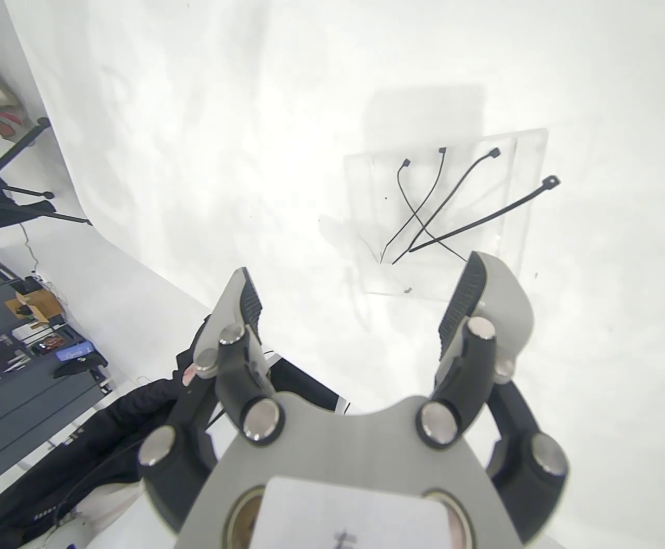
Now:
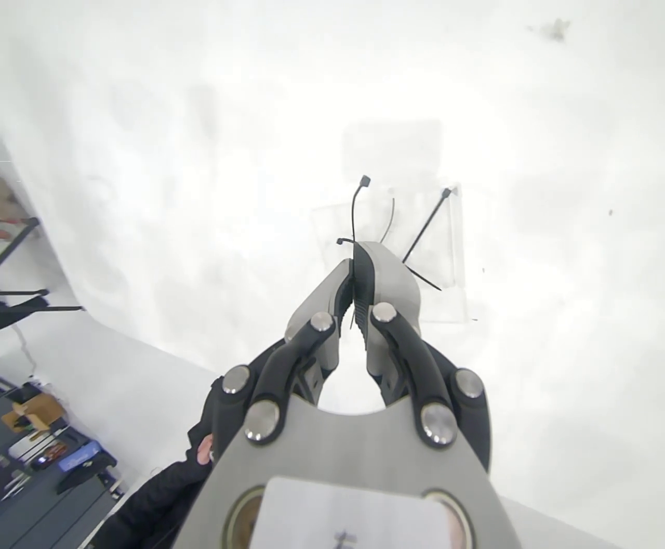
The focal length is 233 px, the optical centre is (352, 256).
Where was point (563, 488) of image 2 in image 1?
hidden
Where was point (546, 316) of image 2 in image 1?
[584, 336]
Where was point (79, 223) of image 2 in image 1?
[89, 123]
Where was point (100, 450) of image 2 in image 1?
[93, 350]
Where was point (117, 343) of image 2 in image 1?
[118, 259]
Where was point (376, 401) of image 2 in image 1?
[370, 373]
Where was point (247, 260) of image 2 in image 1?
[268, 204]
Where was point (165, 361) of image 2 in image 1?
[163, 285]
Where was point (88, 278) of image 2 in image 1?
[94, 187]
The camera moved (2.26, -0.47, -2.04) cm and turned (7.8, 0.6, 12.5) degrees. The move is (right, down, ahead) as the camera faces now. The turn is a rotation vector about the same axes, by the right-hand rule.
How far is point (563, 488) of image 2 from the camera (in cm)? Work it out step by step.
In image 1: hidden, so can't triangulate
Estimated depth ≈ 23.9 cm
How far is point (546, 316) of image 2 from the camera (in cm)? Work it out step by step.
In image 1: (584, 336)
Lens distortion: small
With the camera's turn undone = (584, 336) rotated by (-7.8, -0.6, -12.5) degrees = (604, 317)
Parallax in x = 604 - 546 = 58 px
Pixels from centre = 604 - 352 = 252 px
Depth = (focal length * move right - pixels from centre * move ahead) / parallax = (233 * 2.26 - 252 * (-2.04)) / 58 = (526.58 - (-514.08)) / 58 = 1040.66 / 58 = 17.9 cm
